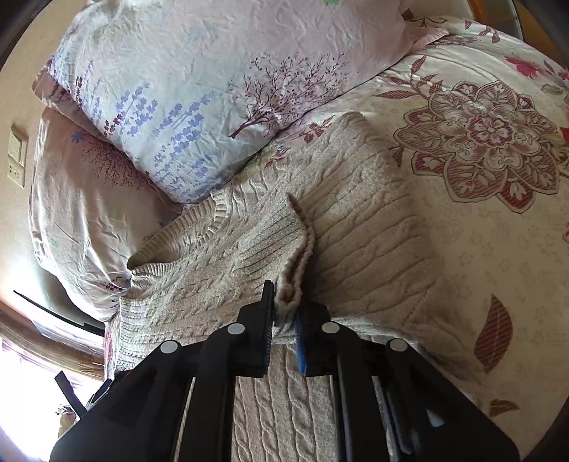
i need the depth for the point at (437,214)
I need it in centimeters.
9.8
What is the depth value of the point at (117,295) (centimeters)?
36.0
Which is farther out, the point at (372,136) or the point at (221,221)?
point at (221,221)
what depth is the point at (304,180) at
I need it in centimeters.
15.1
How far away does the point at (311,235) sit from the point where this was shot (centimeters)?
12.7
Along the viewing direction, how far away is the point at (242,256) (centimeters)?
16.8
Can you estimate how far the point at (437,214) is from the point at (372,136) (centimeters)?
6.5
